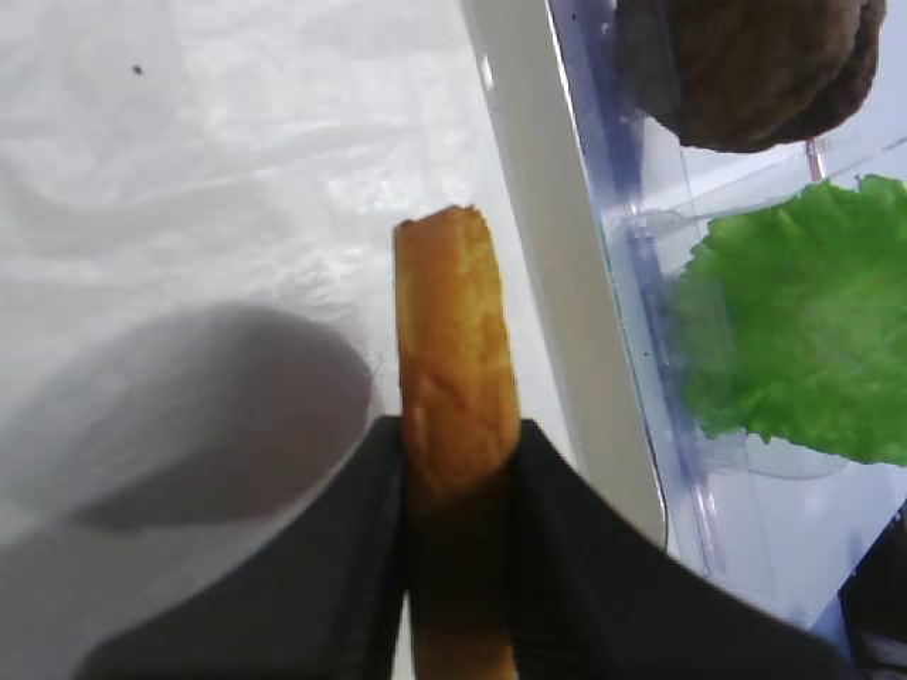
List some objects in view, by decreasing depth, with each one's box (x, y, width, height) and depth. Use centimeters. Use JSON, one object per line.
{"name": "clear plastic container", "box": [550, 0, 357, 592], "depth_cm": 29.4}
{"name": "green lettuce leaf", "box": [669, 176, 238, 290], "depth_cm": 26.9}
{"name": "brown bread bun", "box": [615, 0, 271, 152], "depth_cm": 23.8}

